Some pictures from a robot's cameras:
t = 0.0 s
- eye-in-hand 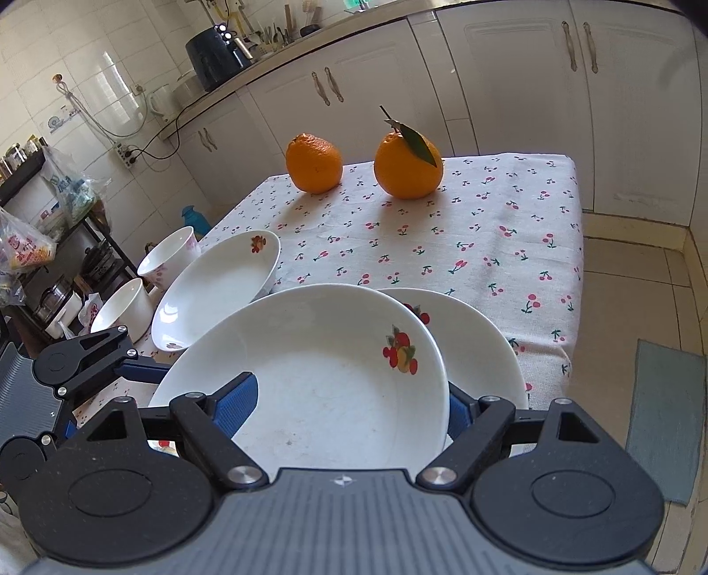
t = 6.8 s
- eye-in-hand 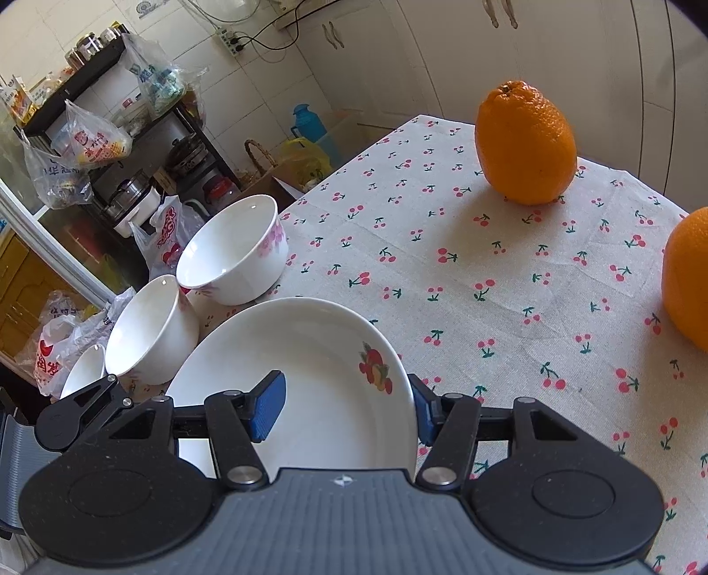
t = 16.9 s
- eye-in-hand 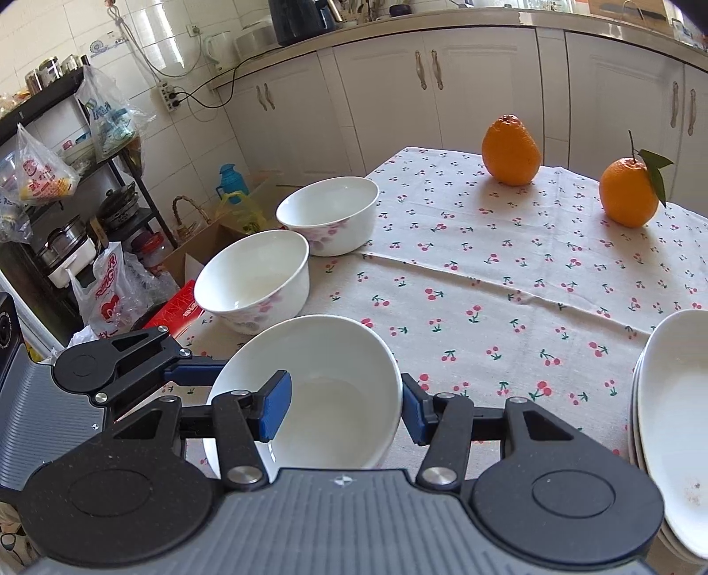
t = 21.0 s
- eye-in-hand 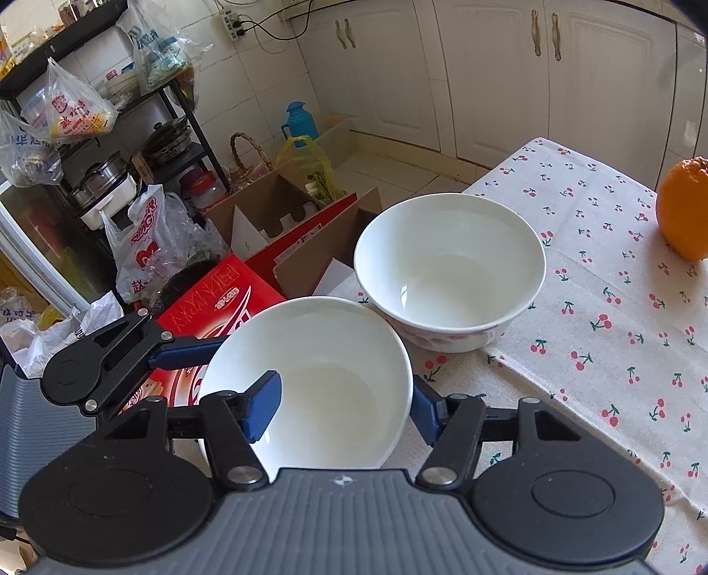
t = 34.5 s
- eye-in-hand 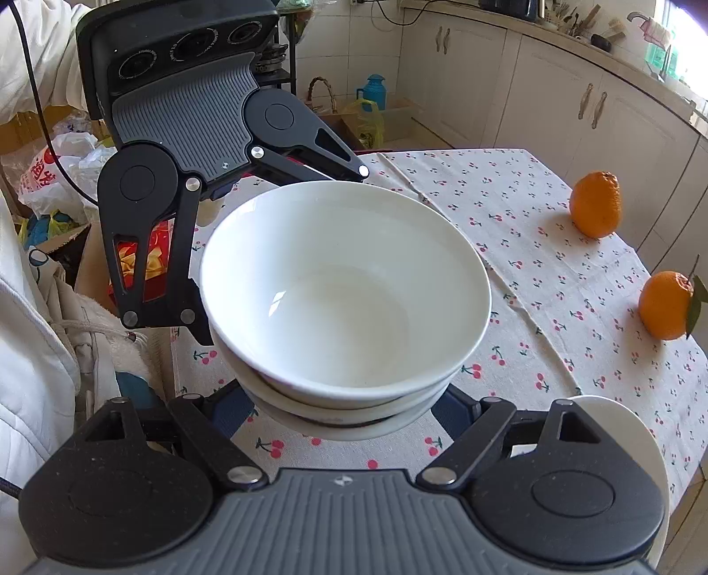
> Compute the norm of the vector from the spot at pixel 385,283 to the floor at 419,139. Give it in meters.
1.779 m
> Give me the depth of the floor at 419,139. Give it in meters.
Close to 1.631 m.
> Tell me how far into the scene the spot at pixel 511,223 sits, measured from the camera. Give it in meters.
The spot at pixel 511,223 sits about 0.349 m away.
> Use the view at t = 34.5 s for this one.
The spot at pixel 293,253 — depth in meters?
I'd say 0.142 m.
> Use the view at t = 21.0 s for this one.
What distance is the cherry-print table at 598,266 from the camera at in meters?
Maybe 0.200 m.
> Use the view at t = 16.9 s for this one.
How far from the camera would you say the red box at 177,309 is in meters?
Roughly 0.606 m.
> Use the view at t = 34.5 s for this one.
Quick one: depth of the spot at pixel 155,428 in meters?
That's 0.085 m.
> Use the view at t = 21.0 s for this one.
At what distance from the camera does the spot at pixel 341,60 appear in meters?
The spot at pixel 341,60 sits about 1.168 m away.
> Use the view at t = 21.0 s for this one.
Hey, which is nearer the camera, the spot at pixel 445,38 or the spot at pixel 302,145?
Should be the spot at pixel 445,38.
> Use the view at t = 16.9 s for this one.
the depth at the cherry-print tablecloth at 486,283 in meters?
About 0.265 m.
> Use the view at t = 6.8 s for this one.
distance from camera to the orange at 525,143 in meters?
Roughly 0.171 m.
